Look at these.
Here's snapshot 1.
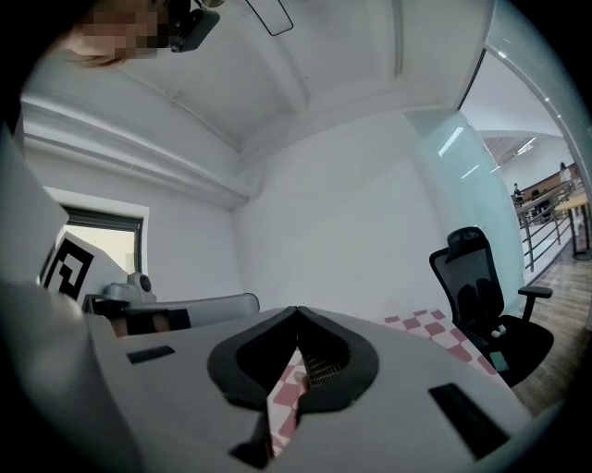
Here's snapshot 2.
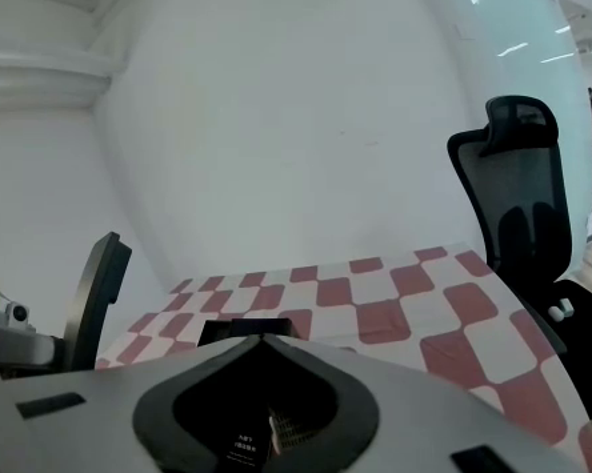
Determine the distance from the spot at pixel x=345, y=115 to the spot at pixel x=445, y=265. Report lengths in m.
0.78 meters
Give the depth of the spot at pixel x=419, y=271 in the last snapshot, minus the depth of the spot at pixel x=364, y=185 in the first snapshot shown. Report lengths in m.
-0.85 meters
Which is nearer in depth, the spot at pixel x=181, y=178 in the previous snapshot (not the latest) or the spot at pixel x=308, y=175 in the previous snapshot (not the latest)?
the spot at pixel x=181, y=178 in the previous snapshot (not the latest)
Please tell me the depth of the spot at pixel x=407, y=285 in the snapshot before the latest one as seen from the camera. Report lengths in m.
0.99 meters
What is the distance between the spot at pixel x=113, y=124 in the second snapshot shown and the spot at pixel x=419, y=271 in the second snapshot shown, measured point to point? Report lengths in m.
1.79 meters
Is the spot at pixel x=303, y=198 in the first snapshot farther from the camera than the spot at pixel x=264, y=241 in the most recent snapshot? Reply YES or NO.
YES
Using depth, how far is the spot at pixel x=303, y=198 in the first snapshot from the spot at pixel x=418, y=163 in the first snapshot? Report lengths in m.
1.21 meters
